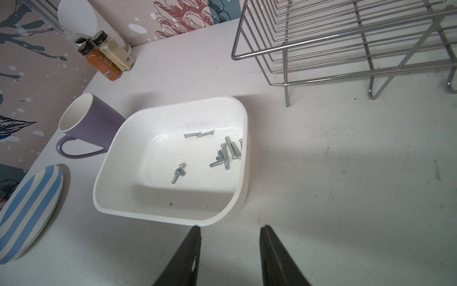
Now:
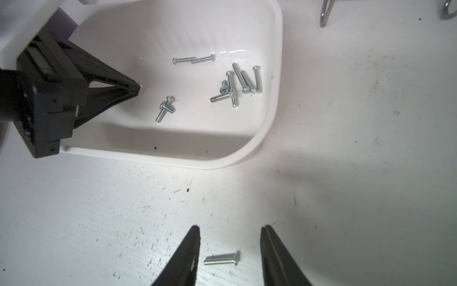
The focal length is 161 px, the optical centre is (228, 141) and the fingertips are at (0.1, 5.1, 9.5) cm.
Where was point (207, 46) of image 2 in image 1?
[208, 125]
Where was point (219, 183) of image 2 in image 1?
[217, 232]
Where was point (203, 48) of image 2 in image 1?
[205, 126]
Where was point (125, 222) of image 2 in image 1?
[147, 266]
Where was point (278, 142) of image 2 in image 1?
[259, 197]
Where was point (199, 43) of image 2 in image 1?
[203, 123]
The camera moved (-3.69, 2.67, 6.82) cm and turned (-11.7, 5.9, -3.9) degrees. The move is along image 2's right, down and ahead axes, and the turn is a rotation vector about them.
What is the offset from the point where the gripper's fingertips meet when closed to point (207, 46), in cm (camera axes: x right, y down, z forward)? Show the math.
In image 1: (208, 125)
Lens distortion: small, but non-square pixels can throw off triangulation
Depth: about 21.5 cm
Right of the camera: about -2.9 cm
Down from the camera: about -11.9 cm
Offset = (right, down, depth) - fingertips = (-2.9, -11.9, 21.5) - (0.1, 5.1, 9.5) = (-3.0, -17.0, 12.0) cm
If I closed now, would that point be between the fingertips? no
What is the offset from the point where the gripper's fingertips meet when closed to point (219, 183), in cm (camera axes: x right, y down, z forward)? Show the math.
In image 1: (217, 232)
Lens distortion: small
With the camera's turn undone = (217, 232) rotated by (11.7, -5.9, 3.9) degrees = (197, 192)
Shift in x = 197 - 219 = -22 px
Pixels from centre = 197 - 228 = -31 px
Depth = (focal length * move right - pixels from centre * move ahead) / shift = (161 * (-3.69) - (-31) * 6.82) / (-22) = (-594.09 - (-211.42)) / (-22) = -382.67 / (-22) = 17.4 cm
Right of the camera: about -1.0 cm
Down from the camera: about 4.2 cm
Offset = (right, down, depth) - fingertips = (-1.0, 4.2, 17.4) - (0.1, 5.1, 9.5) = (-1.1, -0.9, 7.9) cm
If I closed now, would that point be between the fingertips? no
